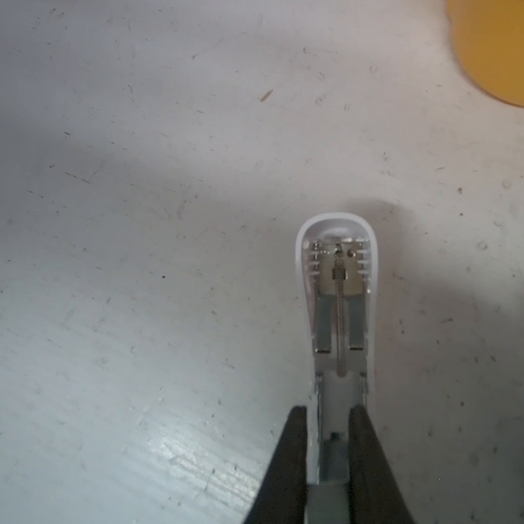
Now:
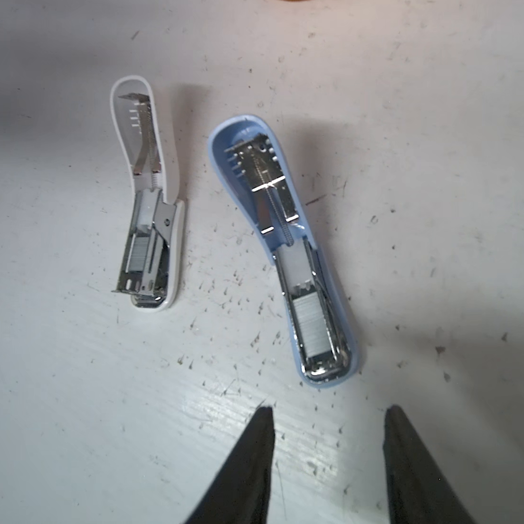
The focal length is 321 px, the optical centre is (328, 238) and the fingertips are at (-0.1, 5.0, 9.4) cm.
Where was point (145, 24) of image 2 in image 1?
[282, 83]
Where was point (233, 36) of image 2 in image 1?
[426, 134]
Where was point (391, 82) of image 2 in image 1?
out of view
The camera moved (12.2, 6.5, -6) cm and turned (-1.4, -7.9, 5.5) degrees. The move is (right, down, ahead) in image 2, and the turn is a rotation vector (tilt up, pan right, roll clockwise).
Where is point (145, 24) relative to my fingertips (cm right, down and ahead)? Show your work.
Match in image 1: (282, 83)
Lens distortion: small
Corrected for the turn = (282, 83) rotated by (1.4, 7.9, -5.5) degrees = (311, 78)
Parallax in x = 311 - 145 = 166 px
Pixels from centre = 311 - 328 = -17 px
Depth = (focal length * move right - pixels from centre * move ahead) / parallax = (321 * 12.2 - (-17) * (-6)) / 166 = (3916.2 - 102) / 166 = 3814.2 / 166 = 23.0 cm
Right of the camera ~ -13.2 cm
Down from the camera ~ -14.4 cm
Offset = (right, down, depth) - fingertips = (-13.2, -14.4, 23.0) - (-0.1, 5.0, 9.4) = (-13.1, -19.4, 13.6) cm
Would closing now pinch that exact spot? no
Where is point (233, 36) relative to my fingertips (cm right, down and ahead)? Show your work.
Match in image 1: (426, 134)
Lens distortion: small
Corrected for the turn = (426, 134) rotated by (1.4, 7.9, -5.5) degrees = (466, 108)
Parallax in x = 466 - 233 = 233 px
Pixels from centre = 466 - 328 = 138 px
Depth = (focal length * move right - pixels from centre * move ahead) / parallax = (321 * 12.2 - 138 * (-6)) / 233 = (3916.2 - (-828)) / 233 = 4744.2 / 233 = 20.4 cm
Right of the camera ~ -6.1 cm
Down from the camera ~ -12.1 cm
Offset = (right, down, depth) - fingertips = (-6.1, -12.1, 20.4) - (-0.1, 5.0, 9.4) = (-6.0, -17.1, 11.0) cm
Would closing now pinch that exact spot? no
